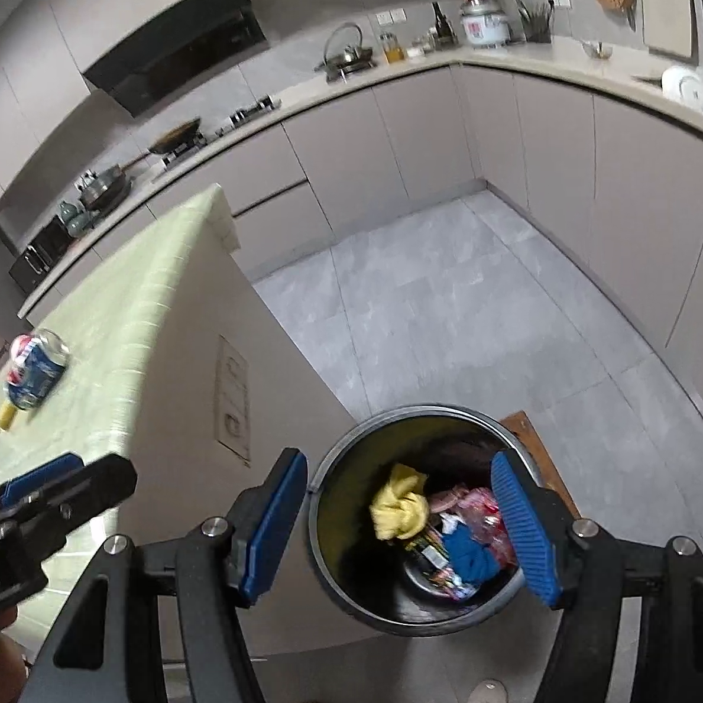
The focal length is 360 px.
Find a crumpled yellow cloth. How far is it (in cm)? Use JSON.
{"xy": [398, 505], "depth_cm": 44.5}
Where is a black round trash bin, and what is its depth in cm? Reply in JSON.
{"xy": [424, 410], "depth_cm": 39.1}
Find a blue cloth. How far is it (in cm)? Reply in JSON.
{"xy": [473, 552], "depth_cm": 41.2}
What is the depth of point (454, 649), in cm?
71.0
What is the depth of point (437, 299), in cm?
144.9
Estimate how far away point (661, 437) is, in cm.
85.6
